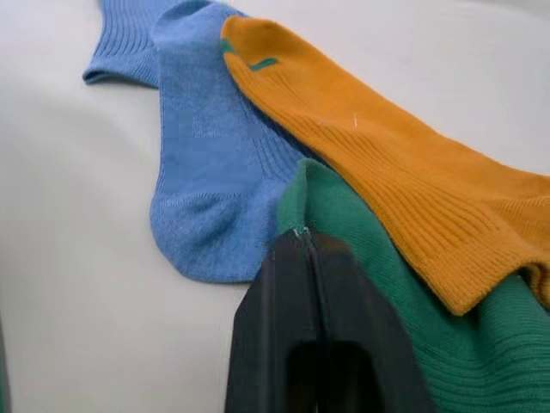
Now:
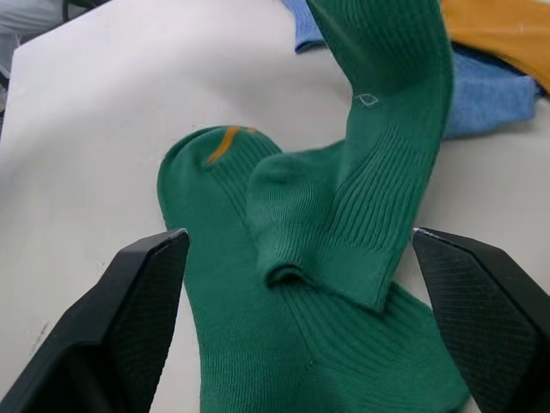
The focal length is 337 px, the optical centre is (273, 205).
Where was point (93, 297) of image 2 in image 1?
on the gripper
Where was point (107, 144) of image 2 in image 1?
out of view
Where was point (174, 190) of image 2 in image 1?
out of view
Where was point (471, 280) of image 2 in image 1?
on the gripper
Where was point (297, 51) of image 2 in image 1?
[83, 81]
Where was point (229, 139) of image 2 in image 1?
out of view
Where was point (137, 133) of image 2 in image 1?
out of view
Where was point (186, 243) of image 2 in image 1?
on the gripper
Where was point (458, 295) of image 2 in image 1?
on the gripper
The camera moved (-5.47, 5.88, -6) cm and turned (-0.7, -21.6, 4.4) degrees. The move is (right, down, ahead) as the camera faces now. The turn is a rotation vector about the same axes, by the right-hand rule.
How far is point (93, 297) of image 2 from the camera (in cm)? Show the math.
Match in image 1: it moves with the camera, so can't triangulate
Depth by eye ≈ 6.3 cm
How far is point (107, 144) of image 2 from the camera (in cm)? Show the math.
Match in image 1: out of view, so can't triangulate
Depth by eye ≈ 26.5 cm
